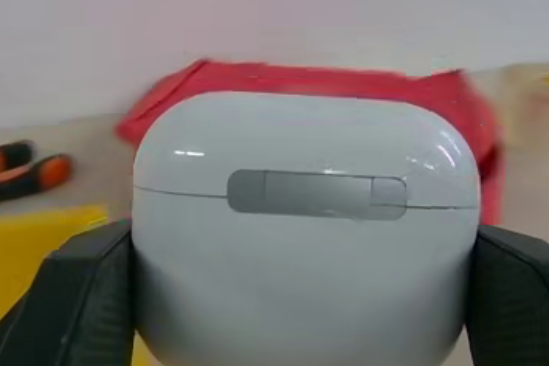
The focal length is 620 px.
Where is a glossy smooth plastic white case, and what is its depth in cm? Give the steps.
Location: (307, 224)
Edge pixels: (132, 231), (470, 249)
Apparent size = √((470 - 132)² + (249 - 231)²) = 338 px
Real size ≈ 5.0 cm
Distance from the camera = focal length × real size / apparent size = 620 × 5.0 / 338 = 9.2 cm
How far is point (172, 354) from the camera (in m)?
0.09
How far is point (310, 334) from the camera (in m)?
0.09
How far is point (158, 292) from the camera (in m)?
0.09
